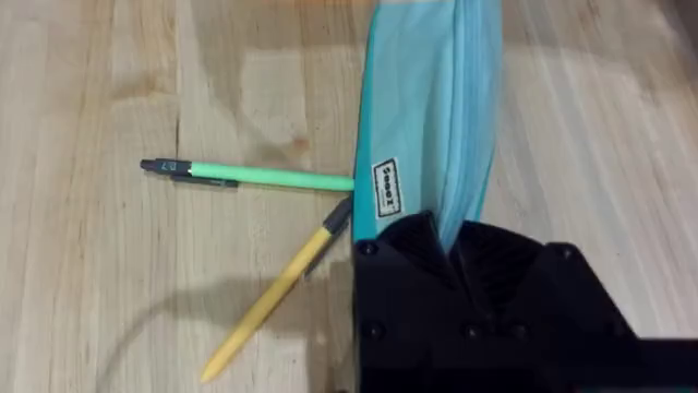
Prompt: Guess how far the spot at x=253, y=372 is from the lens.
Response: About 0.237 meters

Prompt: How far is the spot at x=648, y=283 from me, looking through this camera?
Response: About 0.267 meters

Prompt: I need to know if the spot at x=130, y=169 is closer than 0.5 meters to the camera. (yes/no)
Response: Yes

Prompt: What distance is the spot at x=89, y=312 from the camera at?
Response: About 0.241 meters

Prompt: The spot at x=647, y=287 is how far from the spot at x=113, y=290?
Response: About 0.346 meters

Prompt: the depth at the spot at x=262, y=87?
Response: About 0.292 meters

